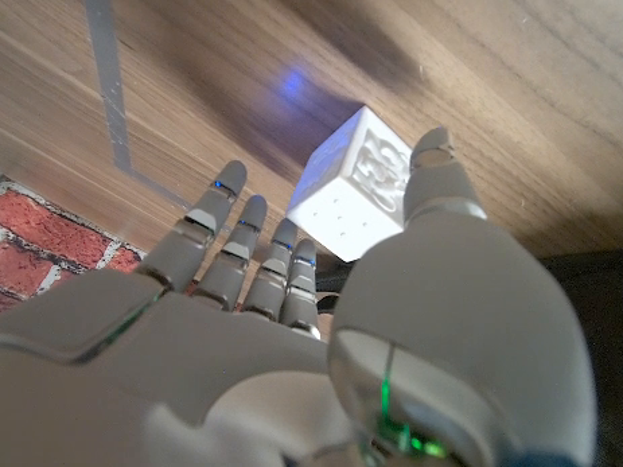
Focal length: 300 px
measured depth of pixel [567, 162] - 15.9 centimetres
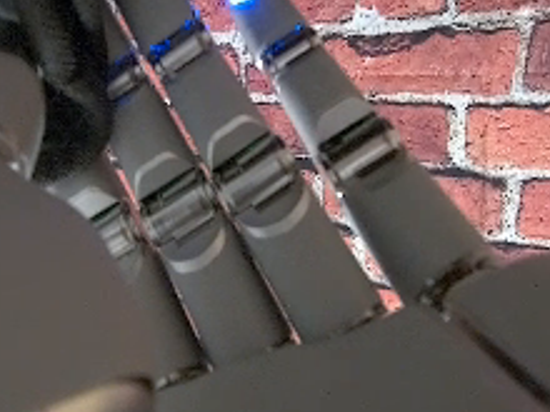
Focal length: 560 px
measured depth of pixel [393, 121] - 61.2 centimetres
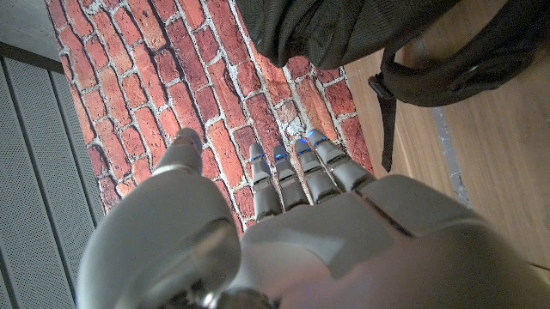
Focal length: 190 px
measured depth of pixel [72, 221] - 111.0 centimetres
